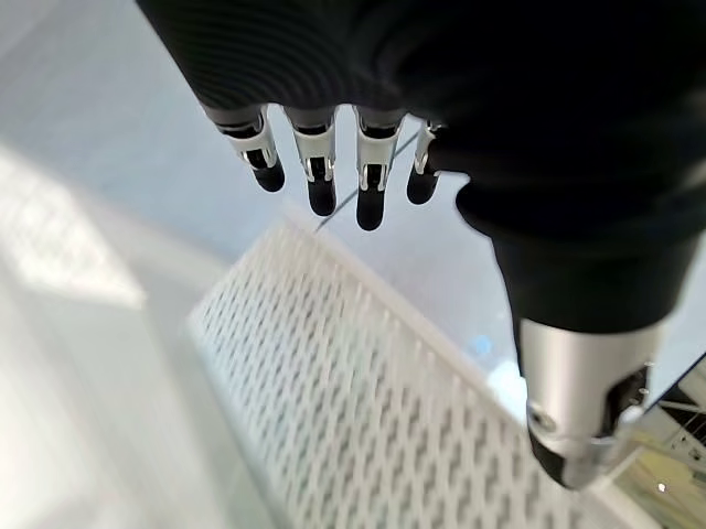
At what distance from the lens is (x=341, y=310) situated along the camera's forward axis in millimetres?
242

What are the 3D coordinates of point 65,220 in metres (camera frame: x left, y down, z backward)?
(0.250, -0.055, -0.293)

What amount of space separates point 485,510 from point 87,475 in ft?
0.594

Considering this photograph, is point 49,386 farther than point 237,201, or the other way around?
point 237,201

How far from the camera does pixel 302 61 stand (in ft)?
0.212

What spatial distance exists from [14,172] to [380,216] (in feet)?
1.031

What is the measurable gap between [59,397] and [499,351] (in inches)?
23.99

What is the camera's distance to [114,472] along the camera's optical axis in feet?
0.541

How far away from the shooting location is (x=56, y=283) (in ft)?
0.744

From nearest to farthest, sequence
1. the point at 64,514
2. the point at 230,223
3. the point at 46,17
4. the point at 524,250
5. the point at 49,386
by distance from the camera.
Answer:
the point at 524,250, the point at 64,514, the point at 49,386, the point at 230,223, the point at 46,17

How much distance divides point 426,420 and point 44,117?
123.4cm

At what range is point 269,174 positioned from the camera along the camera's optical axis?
0.521ft

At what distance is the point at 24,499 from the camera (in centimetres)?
12.6

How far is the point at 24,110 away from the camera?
916 millimetres

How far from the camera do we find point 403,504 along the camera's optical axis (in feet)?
0.578

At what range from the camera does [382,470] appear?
18.7cm

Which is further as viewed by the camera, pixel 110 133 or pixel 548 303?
pixel 110 133

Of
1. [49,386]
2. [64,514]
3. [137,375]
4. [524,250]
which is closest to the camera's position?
[524,250]

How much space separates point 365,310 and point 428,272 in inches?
18.34

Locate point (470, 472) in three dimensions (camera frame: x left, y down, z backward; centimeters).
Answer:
(-5.4, 9.2, -17.0)

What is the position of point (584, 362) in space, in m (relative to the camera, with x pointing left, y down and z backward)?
(-0.044, 0.015, -0.068)

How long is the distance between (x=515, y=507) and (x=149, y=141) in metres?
1.000

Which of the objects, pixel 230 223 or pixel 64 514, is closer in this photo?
pixel 64 514
